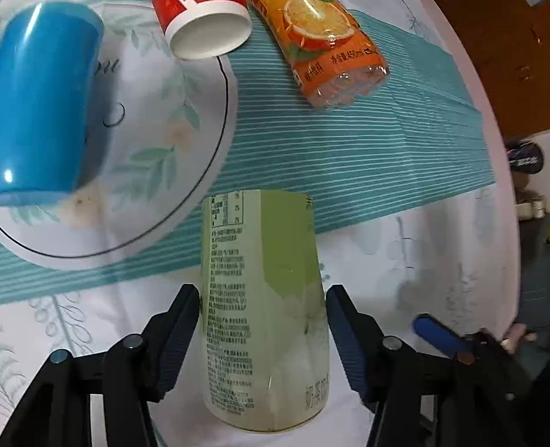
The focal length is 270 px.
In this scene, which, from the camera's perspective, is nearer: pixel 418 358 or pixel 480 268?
pixel 418 358

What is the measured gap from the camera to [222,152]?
0.155 m

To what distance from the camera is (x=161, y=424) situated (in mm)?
124

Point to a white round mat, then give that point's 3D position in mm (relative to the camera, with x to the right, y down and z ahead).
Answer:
(157,172), at (-67, -29, 139)

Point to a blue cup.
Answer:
[35,102]

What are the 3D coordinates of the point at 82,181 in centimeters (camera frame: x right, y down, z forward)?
(-10.9, -2.4, 12.1)

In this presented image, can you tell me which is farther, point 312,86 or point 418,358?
point 312,86

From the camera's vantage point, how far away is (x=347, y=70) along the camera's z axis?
0.129 m

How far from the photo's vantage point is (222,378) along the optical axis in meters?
0.091

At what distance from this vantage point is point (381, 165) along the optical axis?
0.671 ft

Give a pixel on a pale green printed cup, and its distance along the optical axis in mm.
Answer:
(260, 311), 93 mm

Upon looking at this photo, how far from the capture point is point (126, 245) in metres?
0.130

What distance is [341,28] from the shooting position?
12.5 centimetres

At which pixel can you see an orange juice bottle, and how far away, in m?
[316,38], 0.129 m

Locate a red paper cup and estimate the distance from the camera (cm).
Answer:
[199,3], 10.2 cm

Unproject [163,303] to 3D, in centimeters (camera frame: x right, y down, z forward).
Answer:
(-6.2, 4.5, 13.5)

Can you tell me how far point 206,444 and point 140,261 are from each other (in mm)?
136

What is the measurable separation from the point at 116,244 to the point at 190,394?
3.99 inches

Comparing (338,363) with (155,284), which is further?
(338,363)

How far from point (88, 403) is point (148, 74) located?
0.177 meters

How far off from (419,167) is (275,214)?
0.193 m

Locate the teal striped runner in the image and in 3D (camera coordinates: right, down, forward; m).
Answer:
[347, 155], at (0.055, -0.051, 0.191)

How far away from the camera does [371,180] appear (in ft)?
0.651
